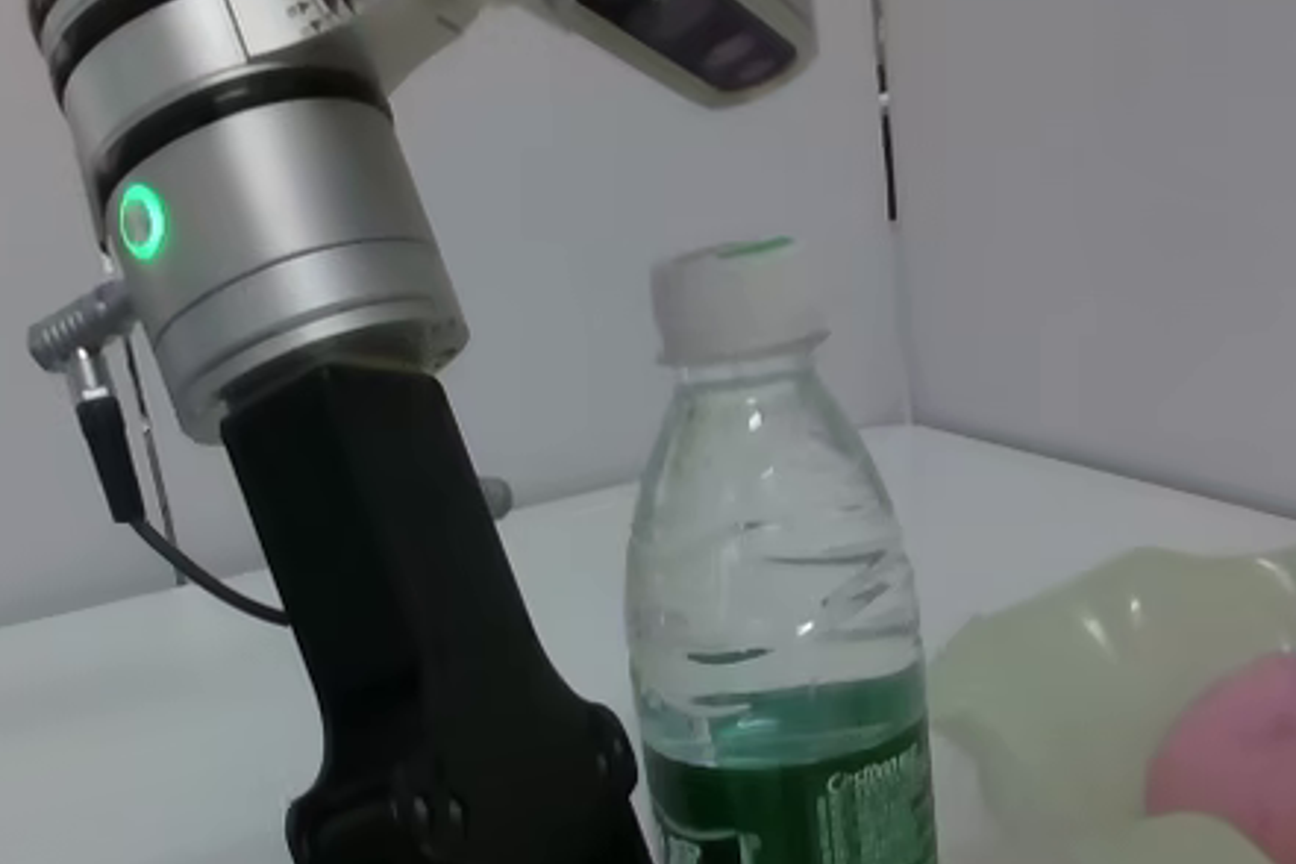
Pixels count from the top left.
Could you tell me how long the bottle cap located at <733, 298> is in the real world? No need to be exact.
3 cm
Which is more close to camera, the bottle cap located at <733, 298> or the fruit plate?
the bottle cap
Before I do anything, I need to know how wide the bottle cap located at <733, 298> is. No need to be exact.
2 cm
